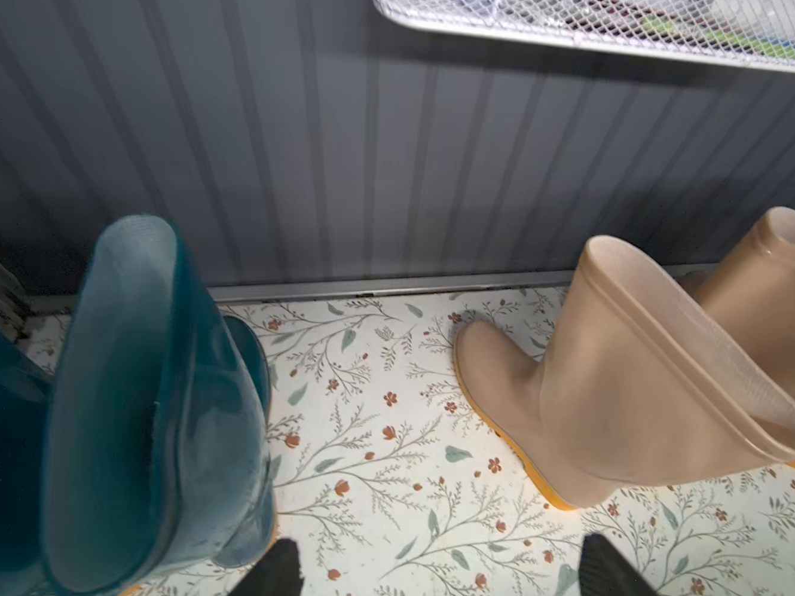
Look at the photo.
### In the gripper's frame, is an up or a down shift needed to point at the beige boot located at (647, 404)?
Shift down.

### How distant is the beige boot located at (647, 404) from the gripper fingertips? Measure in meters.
Close to 0.240 meters.

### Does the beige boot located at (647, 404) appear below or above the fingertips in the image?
In the image, the beige boot located at (647, 404) is above the fingertips.

